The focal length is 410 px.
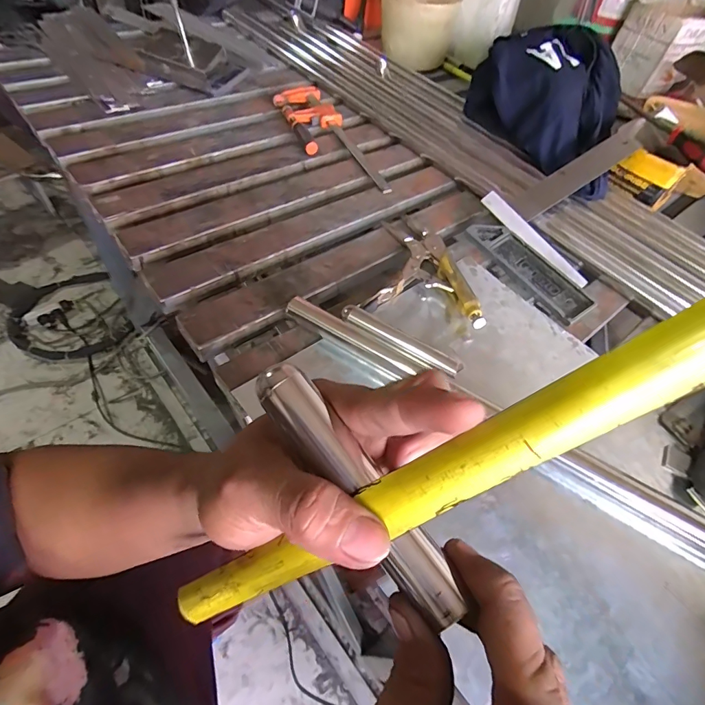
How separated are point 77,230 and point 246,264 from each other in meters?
1.52

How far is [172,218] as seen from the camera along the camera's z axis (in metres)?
0.50

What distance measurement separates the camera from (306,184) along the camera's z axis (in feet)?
1.88

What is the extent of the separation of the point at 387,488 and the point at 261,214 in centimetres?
45.4

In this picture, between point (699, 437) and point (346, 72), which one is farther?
point (346, 72)

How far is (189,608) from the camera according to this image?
223 mm

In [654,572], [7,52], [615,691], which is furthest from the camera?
[7,52]

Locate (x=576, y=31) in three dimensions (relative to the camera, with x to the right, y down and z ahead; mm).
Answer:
(340, -488, 618)

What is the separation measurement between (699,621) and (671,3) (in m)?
1.15

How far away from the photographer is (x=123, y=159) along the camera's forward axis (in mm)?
551

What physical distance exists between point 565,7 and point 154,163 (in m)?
0.95

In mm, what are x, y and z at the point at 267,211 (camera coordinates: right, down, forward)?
(-111, -184, 533)

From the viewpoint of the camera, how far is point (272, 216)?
1.764ft

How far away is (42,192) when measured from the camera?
1.65 metres

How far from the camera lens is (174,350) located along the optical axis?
4.149 ft

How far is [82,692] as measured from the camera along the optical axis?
0.986 ft

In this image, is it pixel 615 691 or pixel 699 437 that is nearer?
pixel 615 691

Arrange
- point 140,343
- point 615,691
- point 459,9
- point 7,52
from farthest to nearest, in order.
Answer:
point 140,343 → point 459,9 → point 7,52 → point 615,691

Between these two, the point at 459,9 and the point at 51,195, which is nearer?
the point at 459,9

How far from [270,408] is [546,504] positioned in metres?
0.28

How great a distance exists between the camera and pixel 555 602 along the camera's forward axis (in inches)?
11.80

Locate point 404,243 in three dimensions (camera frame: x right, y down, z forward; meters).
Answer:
(0.066, -0.139, 0.519)

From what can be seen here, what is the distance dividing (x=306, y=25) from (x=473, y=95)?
1.549 ft
